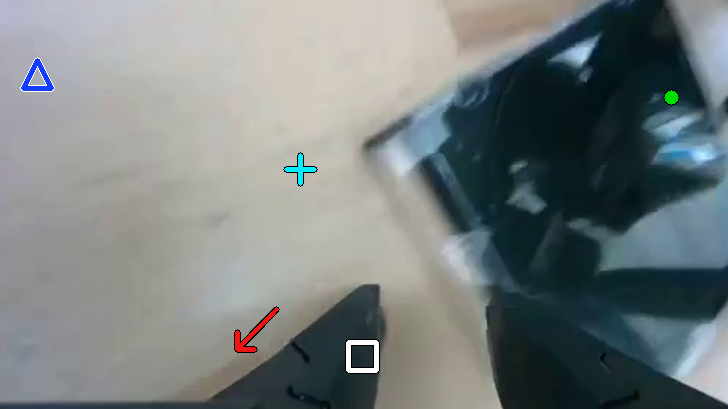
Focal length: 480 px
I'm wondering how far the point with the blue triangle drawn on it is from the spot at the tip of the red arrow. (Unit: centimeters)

approx. 7.0 centimeters

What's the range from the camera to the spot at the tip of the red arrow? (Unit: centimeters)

approx. 11.0 centimeters

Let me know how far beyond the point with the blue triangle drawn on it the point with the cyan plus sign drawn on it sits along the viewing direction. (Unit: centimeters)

approx. 2.2 centimeters

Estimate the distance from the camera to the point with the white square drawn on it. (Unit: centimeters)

approx. 7.9 centimeters

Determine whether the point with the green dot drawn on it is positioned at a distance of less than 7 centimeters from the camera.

no

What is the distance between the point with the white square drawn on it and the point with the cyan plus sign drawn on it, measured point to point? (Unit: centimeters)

approx. 5.6 centimeters

